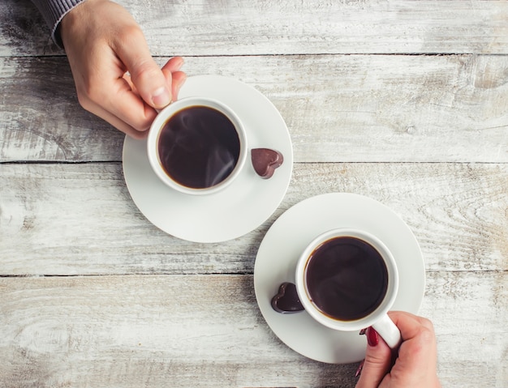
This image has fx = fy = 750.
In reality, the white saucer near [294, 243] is 14.1 cm wide.
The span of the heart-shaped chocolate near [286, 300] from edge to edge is 2.5 cm.
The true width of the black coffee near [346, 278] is 6.8 cm.
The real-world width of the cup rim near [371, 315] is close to 8.1 cm.
